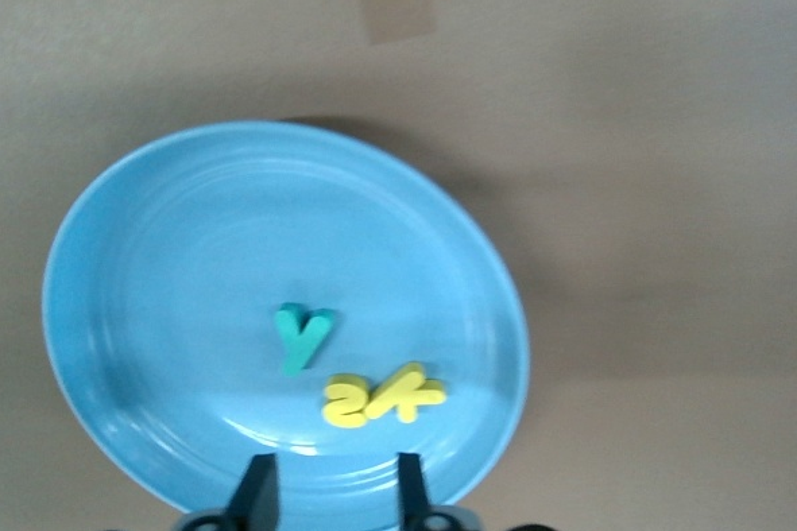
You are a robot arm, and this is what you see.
[INFO] jaws-to-blue plate at (223, 224) translation: left: 49 mm, up: 82 mm, forward: 53 mm
